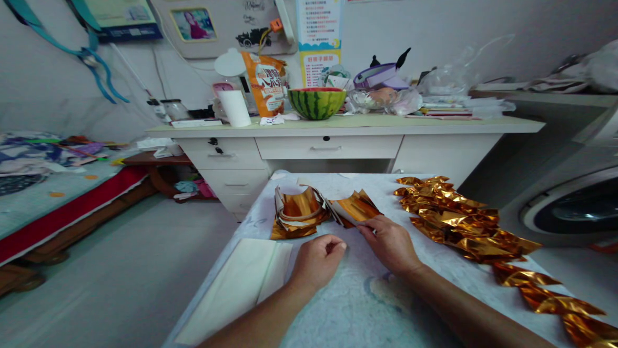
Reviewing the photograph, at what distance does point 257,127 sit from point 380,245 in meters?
0.561

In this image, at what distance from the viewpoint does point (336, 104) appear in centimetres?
53.5

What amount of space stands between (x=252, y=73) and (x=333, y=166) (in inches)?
28.16

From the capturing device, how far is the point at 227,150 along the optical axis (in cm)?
62.5

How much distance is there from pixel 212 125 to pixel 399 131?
2.072 feet

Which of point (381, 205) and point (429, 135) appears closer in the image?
point (381, 205)

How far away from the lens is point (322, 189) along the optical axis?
531 millimetres

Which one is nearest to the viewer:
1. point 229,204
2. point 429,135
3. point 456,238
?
point 456,238

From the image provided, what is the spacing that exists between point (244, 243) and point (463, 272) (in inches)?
16.55

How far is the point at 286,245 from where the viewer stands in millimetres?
345

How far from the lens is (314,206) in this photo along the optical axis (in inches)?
15.44

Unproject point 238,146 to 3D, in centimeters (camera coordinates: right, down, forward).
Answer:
(-25.6, -13.4, 61.1)

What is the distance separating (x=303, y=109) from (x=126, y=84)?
1.277m

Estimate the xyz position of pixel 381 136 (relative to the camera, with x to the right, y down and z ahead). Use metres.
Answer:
(0.239, -0.164, 0.535)

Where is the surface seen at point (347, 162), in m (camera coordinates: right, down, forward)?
(0.250, -0.102, 1.059)

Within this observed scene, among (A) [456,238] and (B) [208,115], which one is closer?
(A) [456,238]

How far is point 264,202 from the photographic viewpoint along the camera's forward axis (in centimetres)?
49.0

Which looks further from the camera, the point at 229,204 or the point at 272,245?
the point at 229,204

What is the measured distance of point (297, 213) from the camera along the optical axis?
0.358m

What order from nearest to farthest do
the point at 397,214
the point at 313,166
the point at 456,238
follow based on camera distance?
the point at 456,238 < the point at 397,214 < the point at 313,166

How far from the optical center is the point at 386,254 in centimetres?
25.1

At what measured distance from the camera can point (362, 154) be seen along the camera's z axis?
0.591 meters

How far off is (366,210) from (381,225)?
0.112 m
